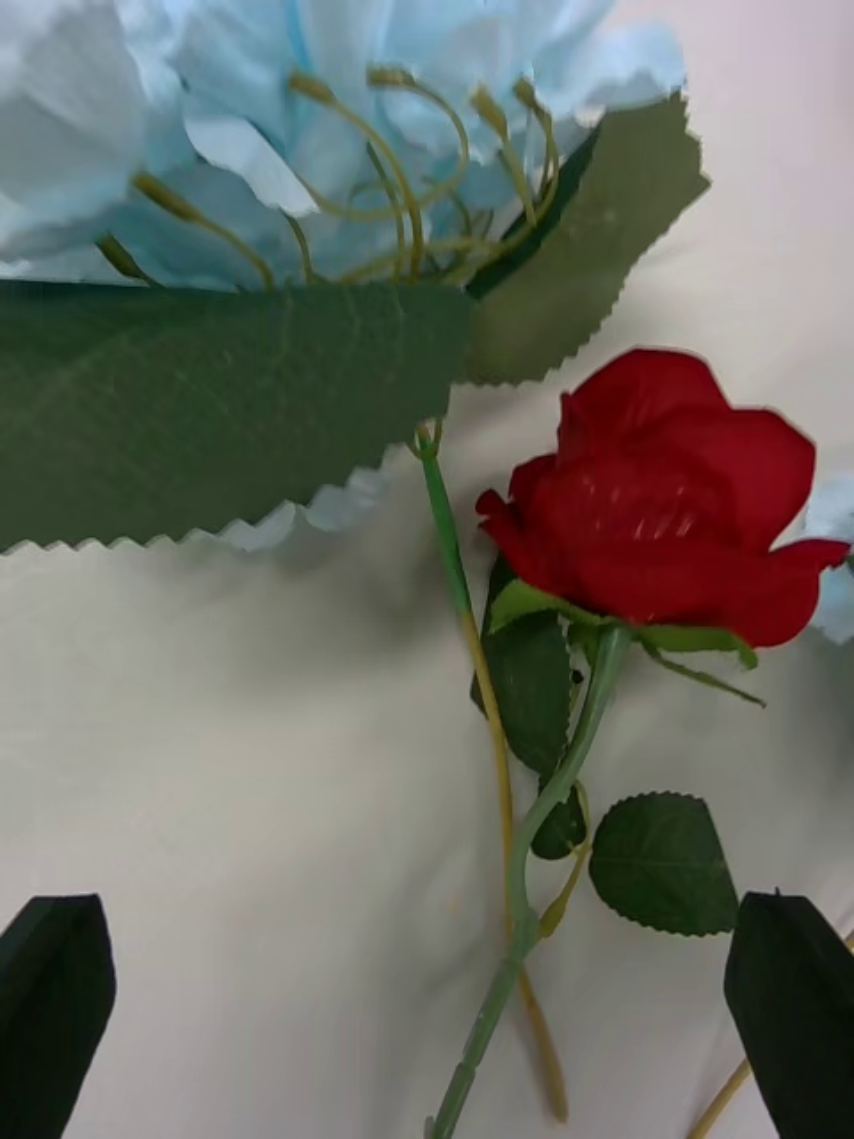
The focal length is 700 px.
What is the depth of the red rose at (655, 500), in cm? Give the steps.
Actual size ≈ 7.3 cm
Endpoints: (559, 432), (811, 612)
Size in the image = √((811 - 559)² + (612 - 432)²) = 310 px
Depth = focal length · actual size / size in the image = 700 · 7.3 / 310 = 16.5 cm
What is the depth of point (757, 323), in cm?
24.1
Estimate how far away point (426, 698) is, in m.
0.205
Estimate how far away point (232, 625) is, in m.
0.192
